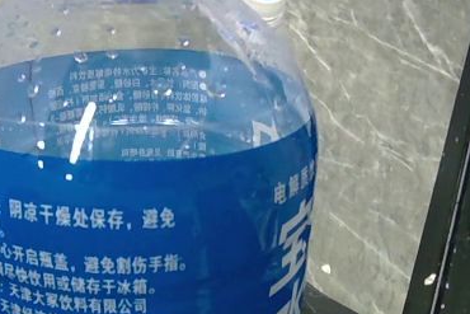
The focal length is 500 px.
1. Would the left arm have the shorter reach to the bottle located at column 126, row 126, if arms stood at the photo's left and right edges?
Yes
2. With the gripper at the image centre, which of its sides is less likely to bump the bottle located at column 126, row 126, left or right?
Right
